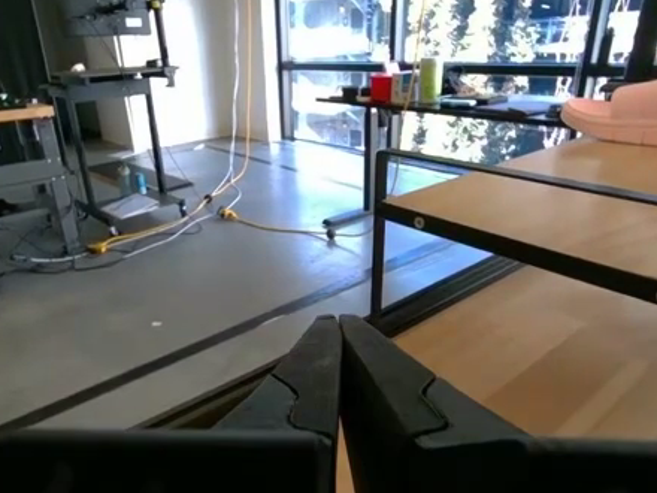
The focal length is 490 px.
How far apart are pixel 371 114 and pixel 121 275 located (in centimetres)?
156.1

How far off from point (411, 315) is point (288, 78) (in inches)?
164.27

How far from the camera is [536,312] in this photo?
1.290 ft

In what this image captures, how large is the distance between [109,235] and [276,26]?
2.53m

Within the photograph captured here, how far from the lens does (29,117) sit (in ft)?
6.77

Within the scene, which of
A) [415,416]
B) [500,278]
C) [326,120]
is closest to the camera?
[415,416]

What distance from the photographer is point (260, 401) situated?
0.215 ft

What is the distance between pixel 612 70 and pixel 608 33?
7.73 inches

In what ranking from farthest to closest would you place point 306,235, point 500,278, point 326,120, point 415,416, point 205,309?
point 326,120, point 306,235, point 205,309, point 500,278, point 415,416

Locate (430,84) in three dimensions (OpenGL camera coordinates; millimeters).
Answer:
(452, 726, -2206)

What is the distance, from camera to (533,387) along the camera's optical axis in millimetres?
307

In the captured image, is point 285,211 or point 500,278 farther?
point 285,211

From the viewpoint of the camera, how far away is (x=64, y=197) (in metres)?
2.33

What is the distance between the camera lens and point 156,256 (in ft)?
7.79

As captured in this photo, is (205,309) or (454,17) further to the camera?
(454,17)

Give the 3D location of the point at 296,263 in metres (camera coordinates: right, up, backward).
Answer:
(-0.160, -0.083, -2.324)

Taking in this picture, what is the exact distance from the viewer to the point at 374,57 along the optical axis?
3.72 m

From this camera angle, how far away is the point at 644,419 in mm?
283

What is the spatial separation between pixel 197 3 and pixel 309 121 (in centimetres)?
131.4

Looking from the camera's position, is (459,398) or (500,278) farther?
(500,278)

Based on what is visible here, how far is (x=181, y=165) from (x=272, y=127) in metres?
0.91

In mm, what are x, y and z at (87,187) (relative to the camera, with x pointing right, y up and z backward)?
(-1347, 329, -2598)

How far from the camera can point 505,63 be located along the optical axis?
316.1 cm
